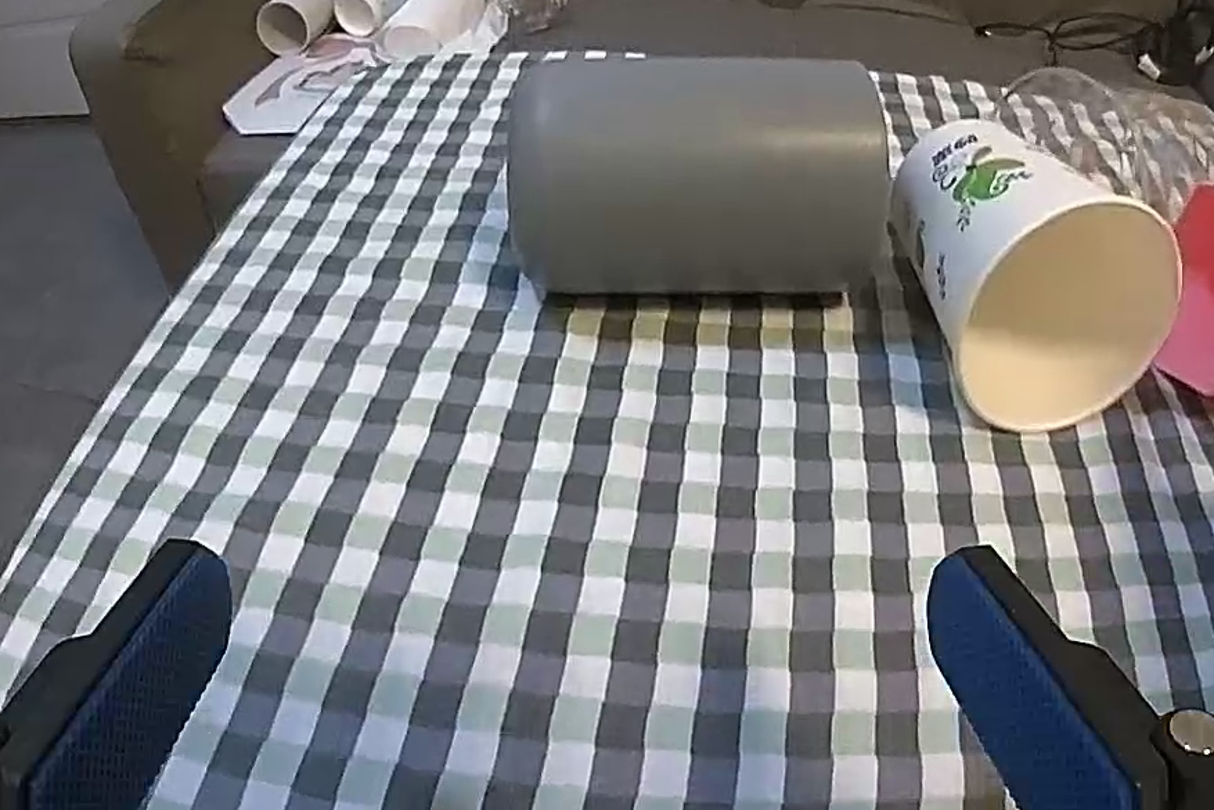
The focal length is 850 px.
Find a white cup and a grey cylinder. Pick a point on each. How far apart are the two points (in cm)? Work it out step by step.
White cup: at (298, 13), depth ≈ 90.6 cm
Grey cylinder: at (651, 176), depth ≈ 21.9 cm
Gap across the image ≈ 45.9 cm
Depth gap = 90.6 − 21.9 = 68.7 cm
Distance = √(gap across the image² + depth gap²) = √(45.9² + 68.7²) = 82.6 cm
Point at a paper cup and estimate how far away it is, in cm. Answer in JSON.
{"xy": [1051, 281], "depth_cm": 19.9}
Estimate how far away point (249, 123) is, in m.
0.797
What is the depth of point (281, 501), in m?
0.196
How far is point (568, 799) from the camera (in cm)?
14.2
